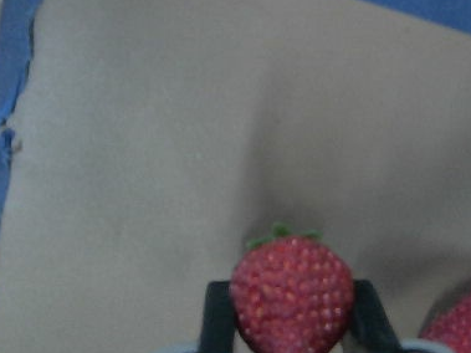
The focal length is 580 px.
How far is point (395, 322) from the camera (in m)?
0.168
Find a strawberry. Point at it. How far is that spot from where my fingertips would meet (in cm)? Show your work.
Where the fingertips would meet: pixel (289, 317), depth ≈ 16.0 cm
Strawberry: pixel (291, 288), depth ≈ 13.5 cm
Ahead = object depth - fingertip depth = 13.5 - 16.0 = -2.5 cm
Right of the fingertips ≈ -0.1 cm
Down from the fingertips ≈ -1.6 cm
Distance = √(ahead² + right² + down²) = √((-2.5)² + (-0.1)² + (-1.6)²) = 3.0 cm
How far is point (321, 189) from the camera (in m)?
0.155
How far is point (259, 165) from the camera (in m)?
0.153
